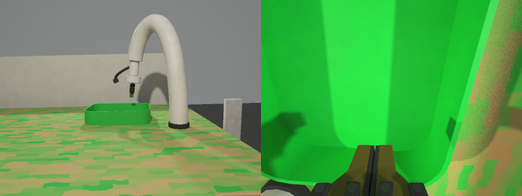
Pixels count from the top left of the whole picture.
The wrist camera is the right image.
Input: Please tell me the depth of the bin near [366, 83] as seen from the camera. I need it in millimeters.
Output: 187
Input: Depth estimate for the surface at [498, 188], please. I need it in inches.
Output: 10.3
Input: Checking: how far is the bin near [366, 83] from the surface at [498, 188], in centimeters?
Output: 30.5
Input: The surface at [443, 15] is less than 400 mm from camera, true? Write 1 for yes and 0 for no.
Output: 1
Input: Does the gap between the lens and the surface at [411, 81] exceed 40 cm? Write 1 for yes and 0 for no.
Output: 0
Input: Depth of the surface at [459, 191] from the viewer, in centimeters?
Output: 26.6
